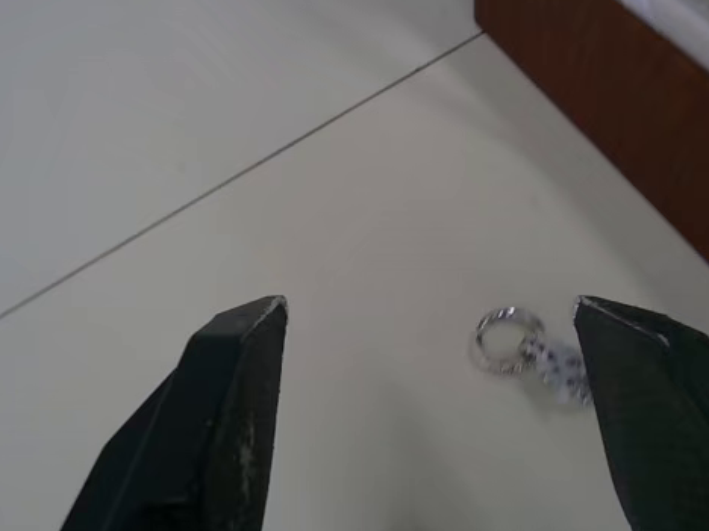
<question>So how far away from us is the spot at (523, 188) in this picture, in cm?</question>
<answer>20.3 centimeters</answer>
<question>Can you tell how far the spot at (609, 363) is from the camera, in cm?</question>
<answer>8.6 centimeters</answer>
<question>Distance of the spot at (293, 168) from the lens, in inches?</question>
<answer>9.1 inches</answer>
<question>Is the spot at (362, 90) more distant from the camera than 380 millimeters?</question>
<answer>no</answer>
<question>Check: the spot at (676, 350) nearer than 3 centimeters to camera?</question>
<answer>no</answer>
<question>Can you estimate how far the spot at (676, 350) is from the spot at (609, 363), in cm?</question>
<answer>1.6 centimeters</answer>
